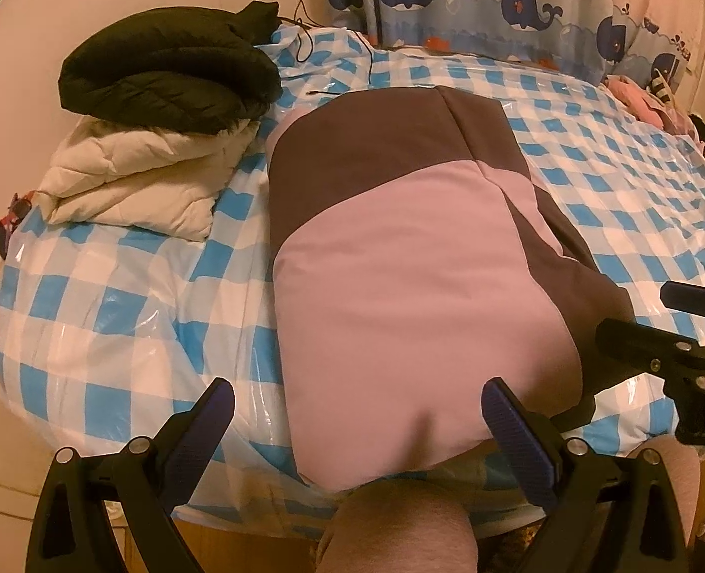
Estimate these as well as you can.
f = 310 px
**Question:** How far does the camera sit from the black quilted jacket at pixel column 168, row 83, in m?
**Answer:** 0.248 m.

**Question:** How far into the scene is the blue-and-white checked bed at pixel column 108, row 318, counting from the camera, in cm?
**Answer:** 26.1 cm.

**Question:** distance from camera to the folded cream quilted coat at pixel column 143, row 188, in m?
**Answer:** 0.319 m.

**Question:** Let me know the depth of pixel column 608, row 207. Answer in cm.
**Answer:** 41.7 cm.

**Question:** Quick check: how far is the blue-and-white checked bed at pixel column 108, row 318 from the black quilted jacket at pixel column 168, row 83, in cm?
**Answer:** 27.0 cm.

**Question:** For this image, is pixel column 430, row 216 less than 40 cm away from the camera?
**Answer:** Yes.

